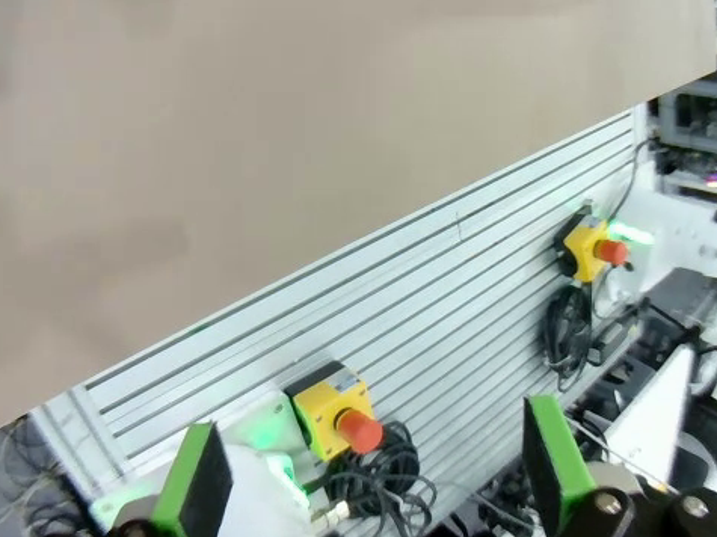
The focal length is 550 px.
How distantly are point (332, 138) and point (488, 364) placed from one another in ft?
1.771

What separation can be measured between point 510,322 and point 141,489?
0.574 m

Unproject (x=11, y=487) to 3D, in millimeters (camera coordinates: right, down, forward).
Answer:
(-856, 538, 1084)

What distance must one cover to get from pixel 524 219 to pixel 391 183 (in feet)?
1.329

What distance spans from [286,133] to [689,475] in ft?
6.032

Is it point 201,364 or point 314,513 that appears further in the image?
point 314,513

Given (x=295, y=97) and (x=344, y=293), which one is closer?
(x=295, y=97)

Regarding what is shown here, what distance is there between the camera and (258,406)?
573mm

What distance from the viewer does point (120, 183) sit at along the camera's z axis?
29.8 cm

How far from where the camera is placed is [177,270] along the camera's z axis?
33.6 centimetres

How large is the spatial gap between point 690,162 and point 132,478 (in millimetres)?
2873

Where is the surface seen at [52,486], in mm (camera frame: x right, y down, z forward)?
(-769, 544, 1150)

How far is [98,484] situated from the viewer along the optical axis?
48.1 centimetres

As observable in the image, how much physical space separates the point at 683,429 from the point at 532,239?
2388 millimetres

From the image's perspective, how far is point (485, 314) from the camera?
2.533ft

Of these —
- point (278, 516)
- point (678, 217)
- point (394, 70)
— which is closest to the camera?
point (394, 70)

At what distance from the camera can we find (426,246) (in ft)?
2.174

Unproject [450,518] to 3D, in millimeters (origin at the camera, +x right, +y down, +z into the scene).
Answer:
(163, 447, 904)

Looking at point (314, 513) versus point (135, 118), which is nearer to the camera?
point (135, 118)

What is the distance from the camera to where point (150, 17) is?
0.280 meters

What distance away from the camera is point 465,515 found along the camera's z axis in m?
0.919

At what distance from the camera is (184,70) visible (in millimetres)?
303

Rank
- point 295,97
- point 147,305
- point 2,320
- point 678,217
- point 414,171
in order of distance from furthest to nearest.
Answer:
point 678,217
point 414,171
point 295,97
point 147,305
point 2,320
